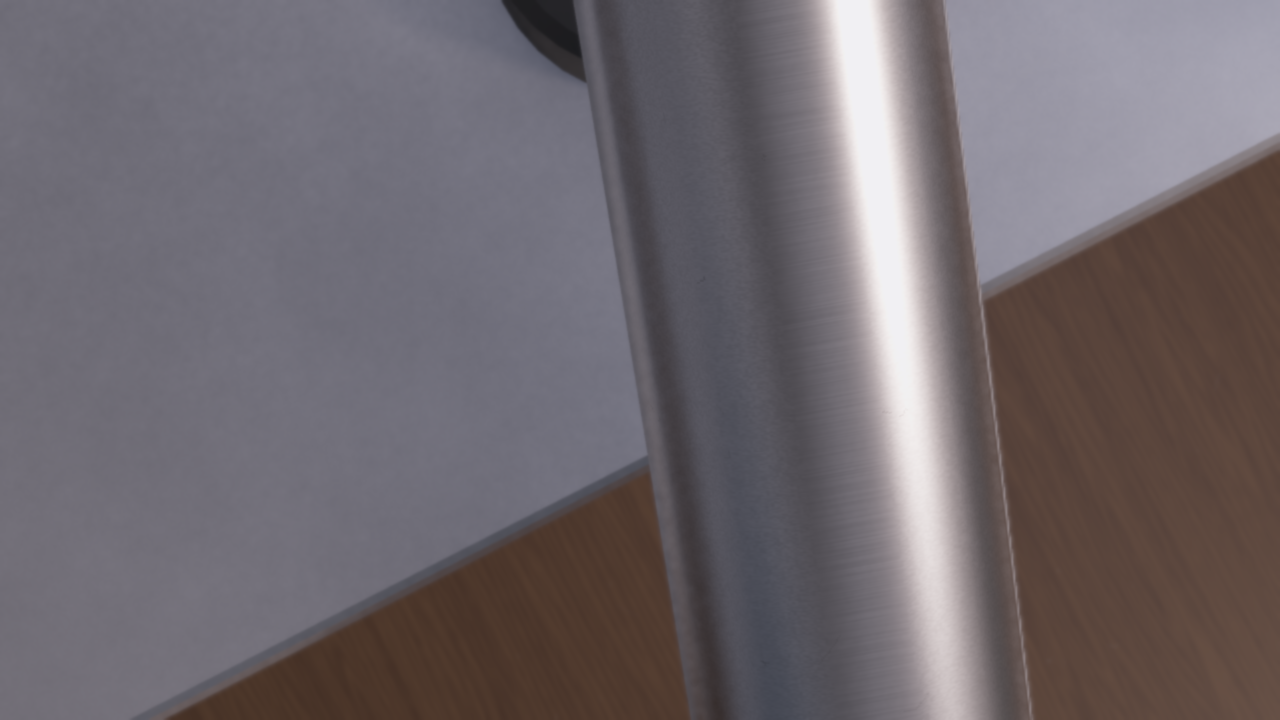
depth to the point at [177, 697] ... 70.8 cm
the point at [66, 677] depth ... 70.8 cm
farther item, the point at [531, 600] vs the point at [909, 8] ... the point at [531, 600]
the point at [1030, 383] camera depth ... 163.8 cm
